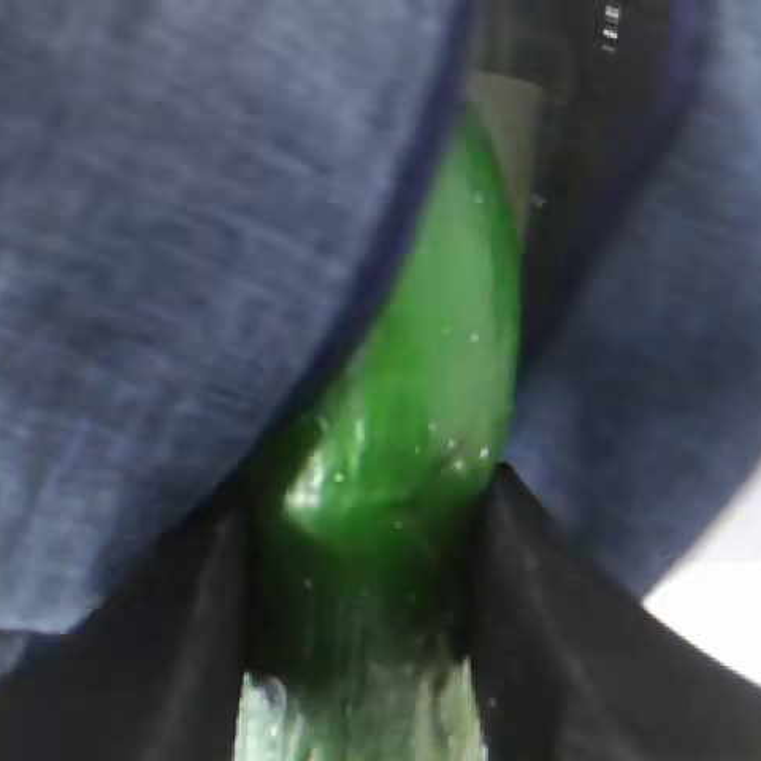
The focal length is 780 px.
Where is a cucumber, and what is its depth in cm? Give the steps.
Position in the image: (367, 490)
Edge pixels: (291, 429), (499, 450)
Size in the image = sqrt((499 - 291)^2 + (450 - 429)^2) = 209 px
Actual size ≈ 2.6 cm
Distance = focal length * actual size / size in the image = 780 * 2.6 / 209 = 9.7 cm
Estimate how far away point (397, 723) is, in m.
0.098
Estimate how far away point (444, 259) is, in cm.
8.7
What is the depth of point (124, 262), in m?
0.083
